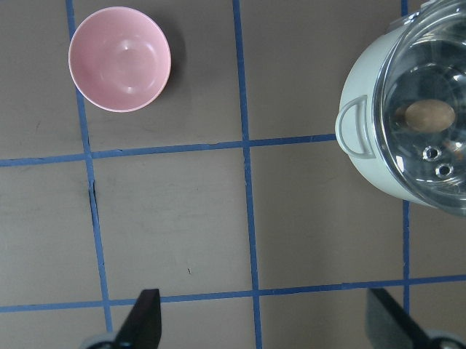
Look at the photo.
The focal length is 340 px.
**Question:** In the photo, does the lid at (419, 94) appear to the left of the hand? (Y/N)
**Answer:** N

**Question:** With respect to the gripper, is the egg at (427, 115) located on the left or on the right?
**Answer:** right

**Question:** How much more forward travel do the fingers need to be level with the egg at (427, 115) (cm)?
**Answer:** 28.5 cm

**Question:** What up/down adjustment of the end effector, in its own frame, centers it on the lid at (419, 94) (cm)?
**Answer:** 13.7 cm up

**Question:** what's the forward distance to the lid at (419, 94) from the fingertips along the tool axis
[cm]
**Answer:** 31.3 cm

